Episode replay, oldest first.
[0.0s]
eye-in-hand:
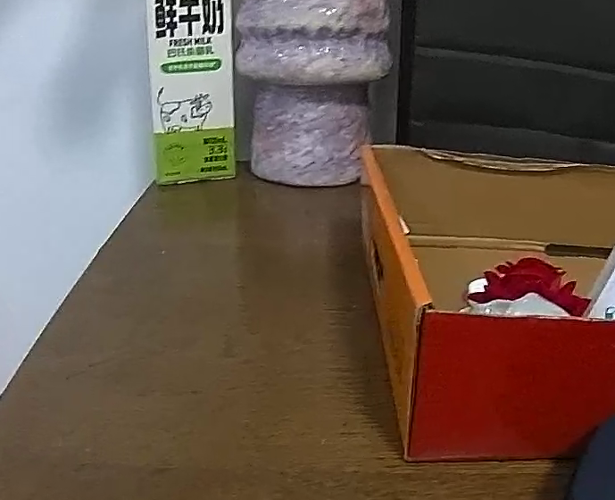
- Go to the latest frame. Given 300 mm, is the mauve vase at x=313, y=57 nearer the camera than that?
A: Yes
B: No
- B
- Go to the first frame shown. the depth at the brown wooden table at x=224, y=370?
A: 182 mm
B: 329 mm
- B
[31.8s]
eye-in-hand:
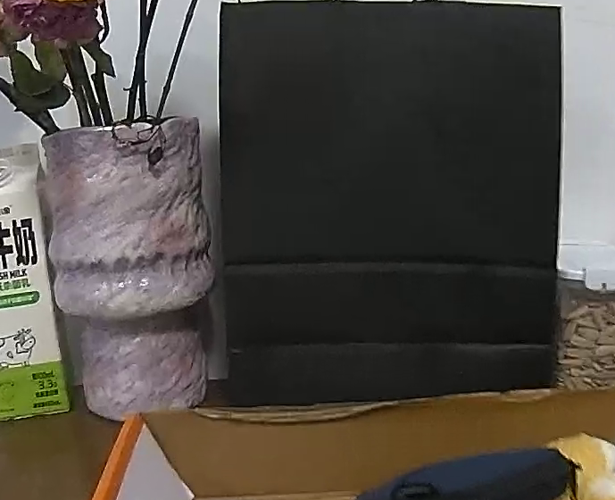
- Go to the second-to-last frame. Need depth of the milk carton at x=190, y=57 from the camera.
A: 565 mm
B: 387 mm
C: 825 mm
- A
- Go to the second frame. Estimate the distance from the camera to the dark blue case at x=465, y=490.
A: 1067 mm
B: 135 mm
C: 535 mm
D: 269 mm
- D
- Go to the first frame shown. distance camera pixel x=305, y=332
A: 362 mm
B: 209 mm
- A
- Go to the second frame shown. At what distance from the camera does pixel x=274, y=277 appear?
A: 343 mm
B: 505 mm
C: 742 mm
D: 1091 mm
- B
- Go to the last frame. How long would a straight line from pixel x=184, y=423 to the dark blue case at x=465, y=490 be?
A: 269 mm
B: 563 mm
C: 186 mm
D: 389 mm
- C
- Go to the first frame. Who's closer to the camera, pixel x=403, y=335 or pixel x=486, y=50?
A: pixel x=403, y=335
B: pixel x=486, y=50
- A
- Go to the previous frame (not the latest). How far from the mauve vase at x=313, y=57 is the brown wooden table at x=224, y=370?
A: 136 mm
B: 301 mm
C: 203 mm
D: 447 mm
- B
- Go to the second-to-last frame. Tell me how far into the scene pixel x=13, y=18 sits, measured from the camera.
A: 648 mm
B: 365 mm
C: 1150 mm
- A
